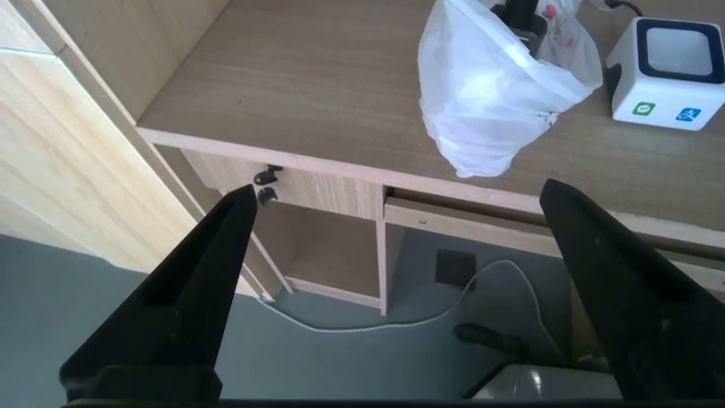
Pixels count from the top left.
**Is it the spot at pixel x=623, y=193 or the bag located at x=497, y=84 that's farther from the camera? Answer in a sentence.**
My answer is the spot at pixel x=623, y=193.

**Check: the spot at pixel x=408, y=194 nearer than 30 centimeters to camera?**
no

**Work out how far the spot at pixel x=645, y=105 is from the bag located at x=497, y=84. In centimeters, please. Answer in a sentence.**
It comes to 22 centimeters.

